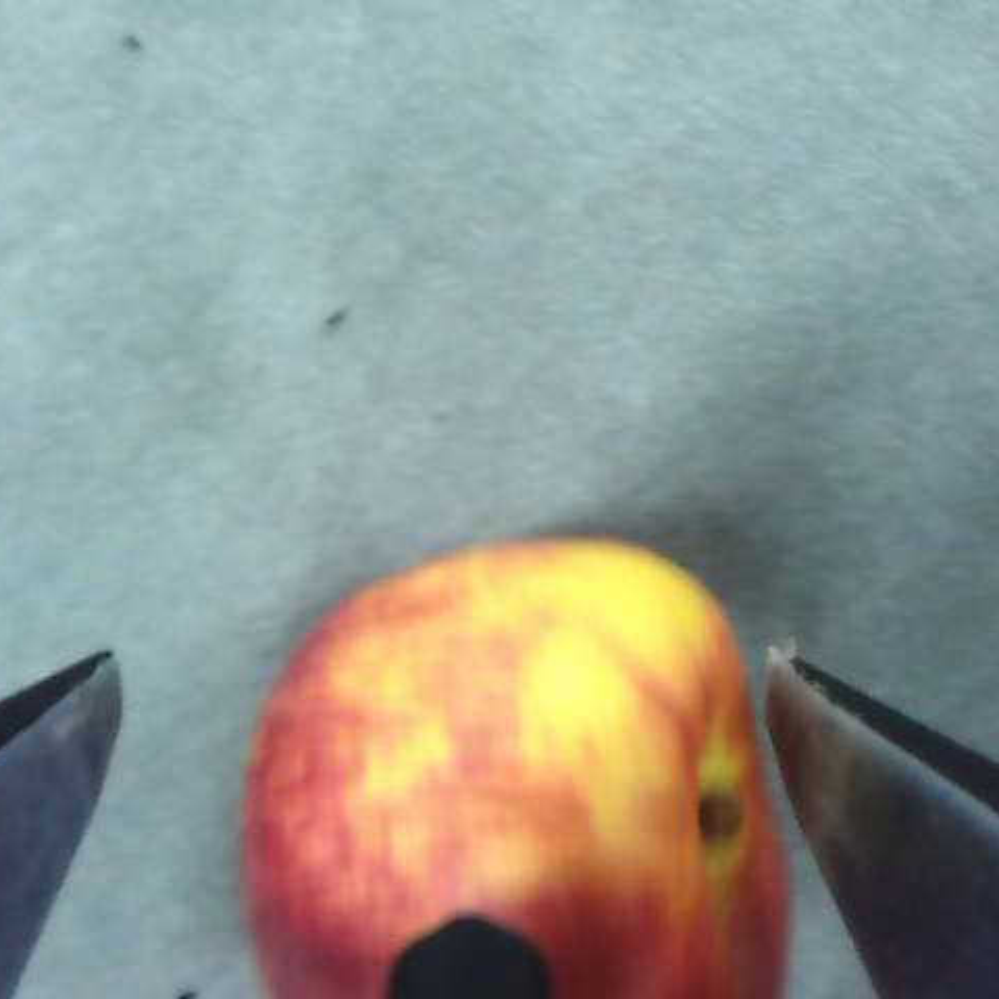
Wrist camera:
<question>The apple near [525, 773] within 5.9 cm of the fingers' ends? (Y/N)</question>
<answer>Y</answer>
